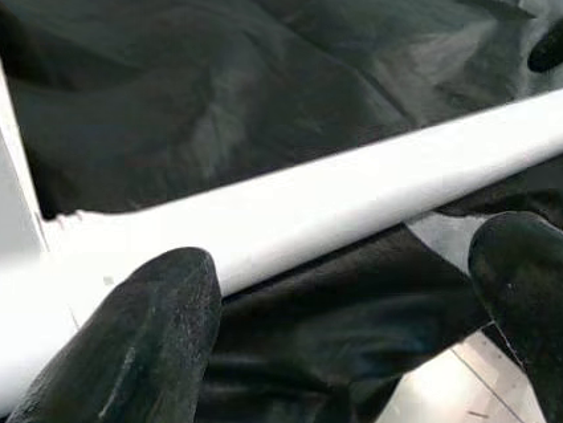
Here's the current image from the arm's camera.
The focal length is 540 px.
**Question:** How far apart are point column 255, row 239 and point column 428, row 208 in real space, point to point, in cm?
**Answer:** It comes to 10.5 centimetres.

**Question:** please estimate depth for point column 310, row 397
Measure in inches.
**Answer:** Its depth is about 9.0 inches.

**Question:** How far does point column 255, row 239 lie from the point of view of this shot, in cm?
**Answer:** 22.4 centimetres, roughly.

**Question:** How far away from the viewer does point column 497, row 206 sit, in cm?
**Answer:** Depth: 29.9 centimetres.

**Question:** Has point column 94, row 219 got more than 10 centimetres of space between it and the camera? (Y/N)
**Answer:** Y

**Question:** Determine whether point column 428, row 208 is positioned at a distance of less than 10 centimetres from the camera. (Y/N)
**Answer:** N

